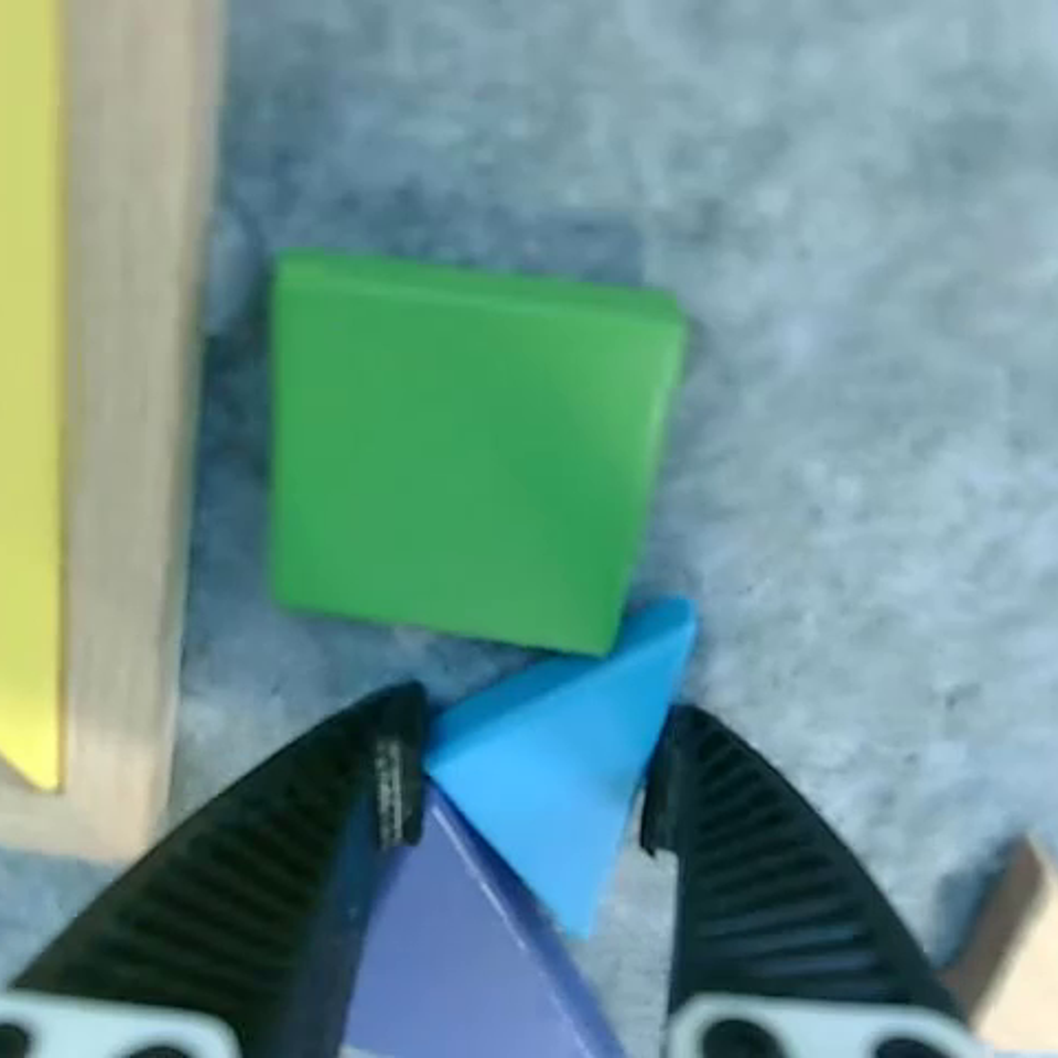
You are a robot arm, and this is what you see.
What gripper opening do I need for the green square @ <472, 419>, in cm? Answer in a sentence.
The width of the green square @ <472, 419> is 4cm.
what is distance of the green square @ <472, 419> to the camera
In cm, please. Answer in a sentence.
The depth of the green square @ <472, 419> is 10cm.
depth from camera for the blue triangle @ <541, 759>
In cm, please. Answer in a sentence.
The blue triangle @ <541, 759> is at a depth of 12cm.
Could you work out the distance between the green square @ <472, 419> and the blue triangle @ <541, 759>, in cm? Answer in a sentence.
The Euclidean distance from the green square @ <472, 419> to the blue triangle @ <541, 759> measures 5cm.
